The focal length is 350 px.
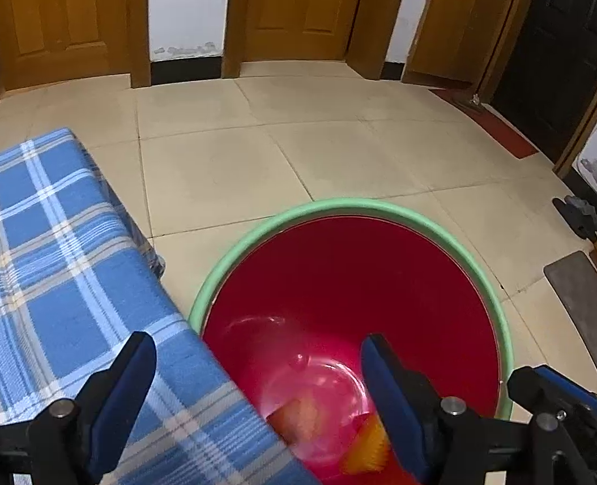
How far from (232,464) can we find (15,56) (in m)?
2.080

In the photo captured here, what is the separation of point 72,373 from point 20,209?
142mm

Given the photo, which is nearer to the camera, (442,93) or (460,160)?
(460,160)

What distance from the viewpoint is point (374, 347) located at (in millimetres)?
103

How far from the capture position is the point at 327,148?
4.323 ft

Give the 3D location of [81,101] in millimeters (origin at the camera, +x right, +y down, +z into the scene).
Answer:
(-987, -669, 1293)

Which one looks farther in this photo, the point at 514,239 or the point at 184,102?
the point at 184,102

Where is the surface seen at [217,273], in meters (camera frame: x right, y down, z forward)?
(-0.055, 0.021, 0.235)

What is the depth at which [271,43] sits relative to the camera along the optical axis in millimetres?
1770

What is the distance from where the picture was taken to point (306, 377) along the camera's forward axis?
0.422 metres

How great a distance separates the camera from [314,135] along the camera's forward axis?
4.465 ft

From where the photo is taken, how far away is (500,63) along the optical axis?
78.48 inches

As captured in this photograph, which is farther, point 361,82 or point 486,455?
point 361,82

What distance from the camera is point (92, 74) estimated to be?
4.728 feet

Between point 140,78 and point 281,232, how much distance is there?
1.555 m

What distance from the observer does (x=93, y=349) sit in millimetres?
150

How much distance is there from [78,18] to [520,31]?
2.788 m

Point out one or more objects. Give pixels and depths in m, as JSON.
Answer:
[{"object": "tile floor", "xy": [323, 144], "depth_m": 1.332}, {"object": "red bucket", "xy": [463, 268], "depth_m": 0.271}, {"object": "table", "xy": [27, 279], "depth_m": 0.164}]
